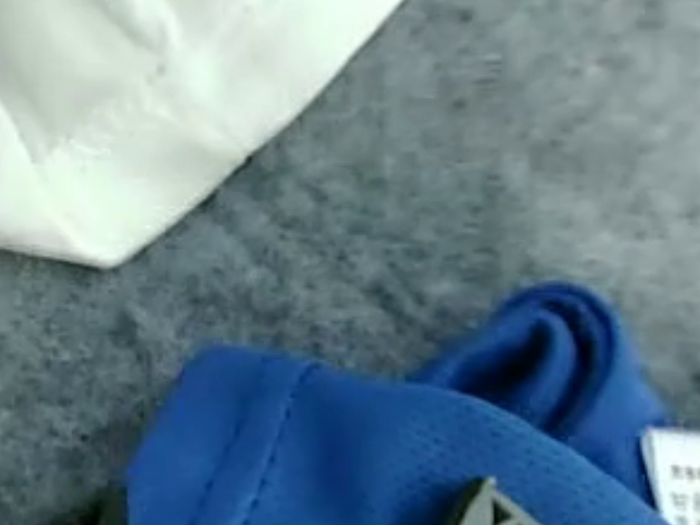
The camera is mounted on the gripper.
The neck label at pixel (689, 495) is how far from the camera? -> 0.153 m.
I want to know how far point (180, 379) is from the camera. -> 0.142 m.
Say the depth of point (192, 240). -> 0.143 m.
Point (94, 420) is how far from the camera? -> 0.143 m.
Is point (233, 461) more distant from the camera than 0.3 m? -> Nope.
